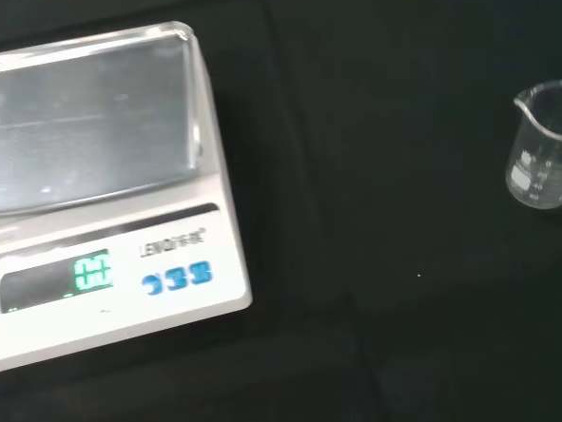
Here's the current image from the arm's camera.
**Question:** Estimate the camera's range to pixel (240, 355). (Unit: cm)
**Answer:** 37.3

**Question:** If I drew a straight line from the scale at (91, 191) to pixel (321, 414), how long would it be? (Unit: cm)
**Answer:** 20.4

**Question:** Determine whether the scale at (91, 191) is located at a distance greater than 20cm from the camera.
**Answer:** Yes.

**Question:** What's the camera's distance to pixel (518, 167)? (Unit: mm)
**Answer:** 397

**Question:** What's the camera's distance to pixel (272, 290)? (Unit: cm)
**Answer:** 39.6

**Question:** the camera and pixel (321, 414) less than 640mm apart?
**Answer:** Yes.

